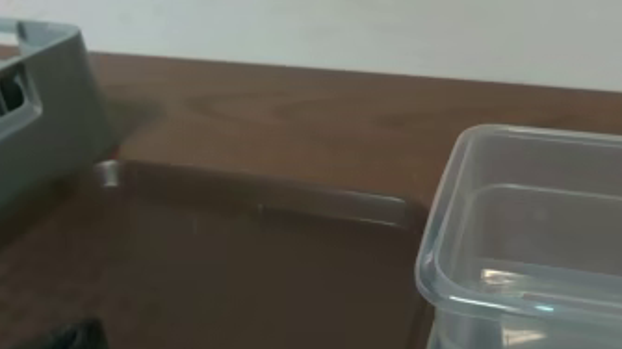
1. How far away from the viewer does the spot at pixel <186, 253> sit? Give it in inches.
15.8 in.
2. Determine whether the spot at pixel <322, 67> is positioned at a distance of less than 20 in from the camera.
No.
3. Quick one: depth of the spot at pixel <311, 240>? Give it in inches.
15.8 in.
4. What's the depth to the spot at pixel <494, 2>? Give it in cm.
54.9 cm.
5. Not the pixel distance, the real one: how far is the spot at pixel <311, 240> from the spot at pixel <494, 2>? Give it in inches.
12.1 in.
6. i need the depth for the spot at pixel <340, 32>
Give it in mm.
624 mm.
